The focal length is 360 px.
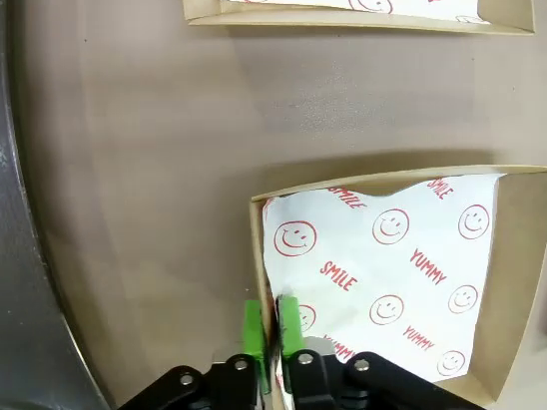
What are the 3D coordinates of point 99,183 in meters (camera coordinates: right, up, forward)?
(-0.075, 0.009, 0.143)

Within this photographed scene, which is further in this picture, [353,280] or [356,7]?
[353,280]

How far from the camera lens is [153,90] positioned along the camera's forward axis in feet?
0.44

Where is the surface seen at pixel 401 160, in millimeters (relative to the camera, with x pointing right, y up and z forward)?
(56, 20, 151)

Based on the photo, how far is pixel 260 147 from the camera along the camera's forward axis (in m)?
0.14

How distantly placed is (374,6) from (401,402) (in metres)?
0.14

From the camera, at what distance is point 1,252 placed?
0.465ft

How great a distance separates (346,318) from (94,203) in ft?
0.42

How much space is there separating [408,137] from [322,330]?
9.7cm

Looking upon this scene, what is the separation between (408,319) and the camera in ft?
0.55

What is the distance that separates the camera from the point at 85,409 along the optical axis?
17.5cm

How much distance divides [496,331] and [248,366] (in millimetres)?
144

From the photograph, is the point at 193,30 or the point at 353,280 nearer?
the point at 193,30

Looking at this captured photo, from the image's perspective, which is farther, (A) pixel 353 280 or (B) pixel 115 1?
(A) pixel 353 280

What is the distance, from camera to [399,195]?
14.9 cm

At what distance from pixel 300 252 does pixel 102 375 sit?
0.436ft

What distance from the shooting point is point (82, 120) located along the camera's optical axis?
0.13 meters

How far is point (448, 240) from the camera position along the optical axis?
0.16m

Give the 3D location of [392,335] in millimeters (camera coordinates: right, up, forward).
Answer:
(61, -67, 170)

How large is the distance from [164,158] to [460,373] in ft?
0.66

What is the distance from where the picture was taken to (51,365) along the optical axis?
0.16m
